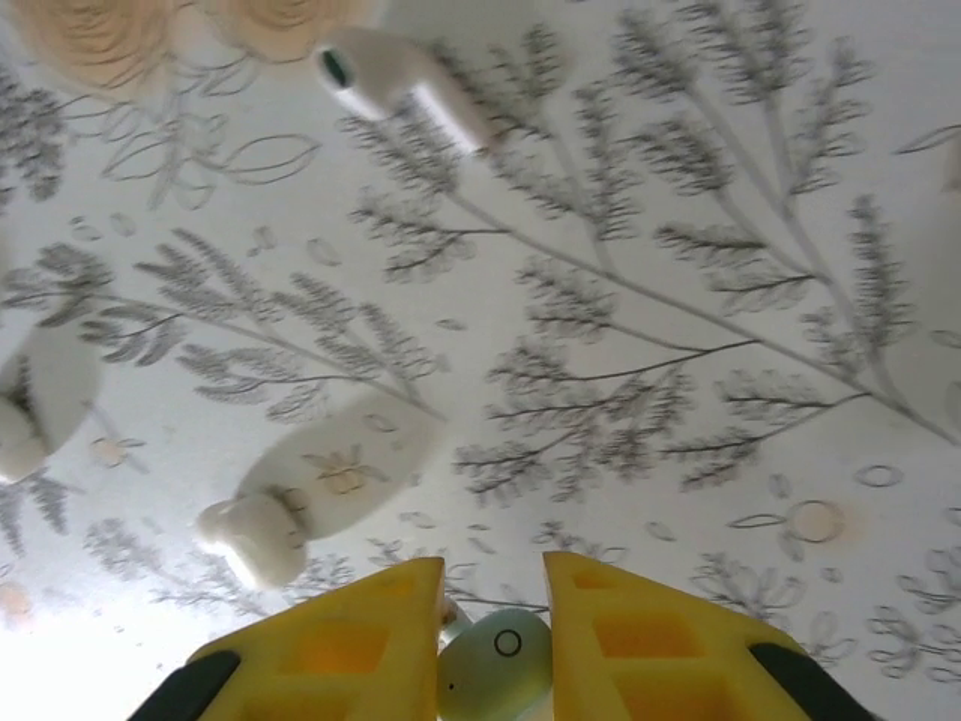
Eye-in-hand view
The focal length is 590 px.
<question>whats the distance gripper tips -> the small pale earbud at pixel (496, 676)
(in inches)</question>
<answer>I estimate 0.5 inches.</answer>
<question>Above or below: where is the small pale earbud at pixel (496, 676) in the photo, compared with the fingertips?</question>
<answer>The small pale earbud at pixel (496, 676) appears below the fingertips in the photo.</answer>
